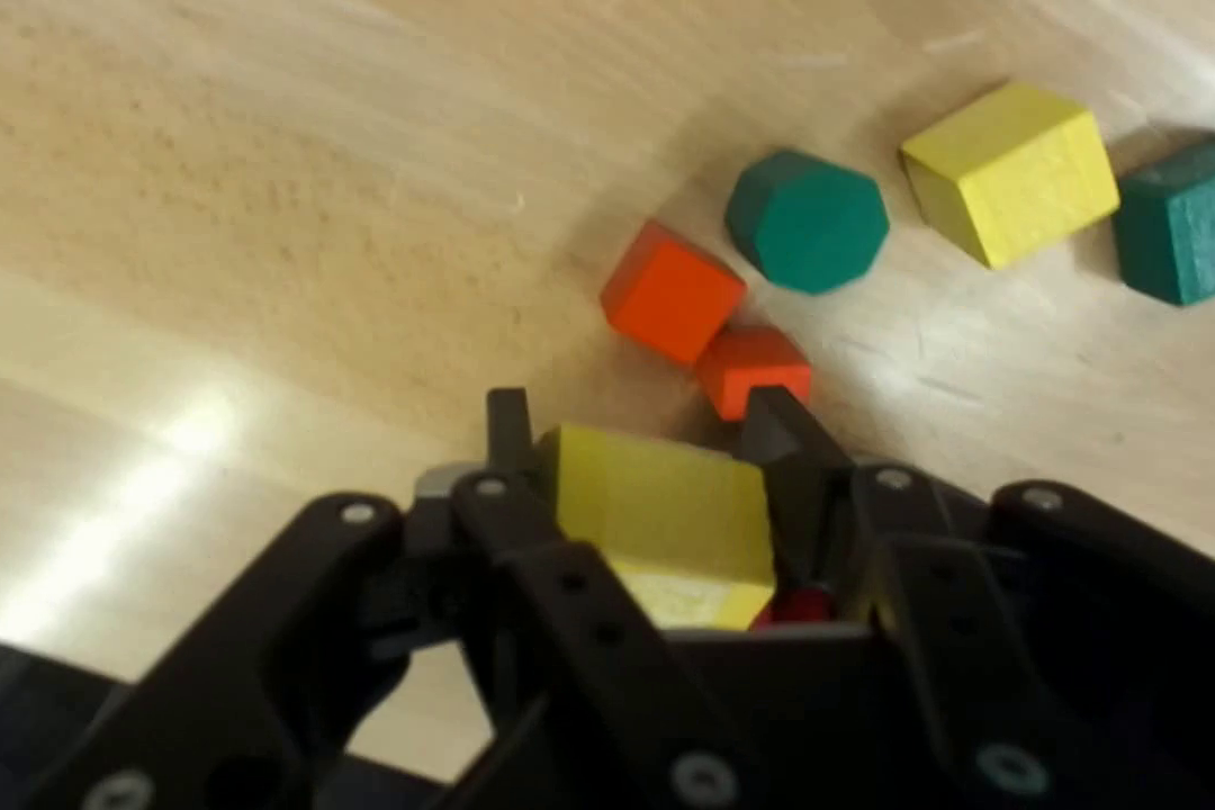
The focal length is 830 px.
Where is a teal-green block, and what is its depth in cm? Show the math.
Position in the image: (809, 223)
Edge pixels: (730, 199), (879, 248)
Span in the image = √((879 - 730)² + (248 - 199)²) = 157 px
Physical span ≈ 4.8 cm
Distance from the camera = focal length · physical span / span in the image = 830 · 4.8 / 157 = 25.4 cm
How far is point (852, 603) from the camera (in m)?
0.115
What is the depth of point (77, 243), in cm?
27.7
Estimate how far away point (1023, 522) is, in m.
0.115
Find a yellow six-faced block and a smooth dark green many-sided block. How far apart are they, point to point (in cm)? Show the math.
Yellow six-faced block: pixel (1008, 164), depth ≈ 23.7 cm
Smooth dark green many-sided block: pixel (1173, 223), depth ≈ 25.3 cm
Difference in the image plane ≈ 6.1 cm
Depth difference = 25.3 - 23.7 = 1.6 cm
Distance = √(difference in the image plane² + depth difference²) = √(6.1² + 1.6²) = 6.3 cm
